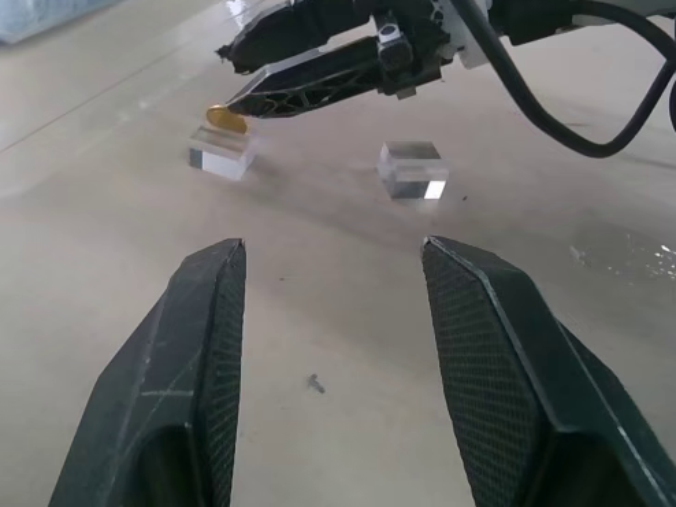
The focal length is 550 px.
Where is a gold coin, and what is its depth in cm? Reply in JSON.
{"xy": [219, 114], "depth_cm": 28.9}
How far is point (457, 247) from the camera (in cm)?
9.6
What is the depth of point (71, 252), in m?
0.239
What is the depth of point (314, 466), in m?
0.178
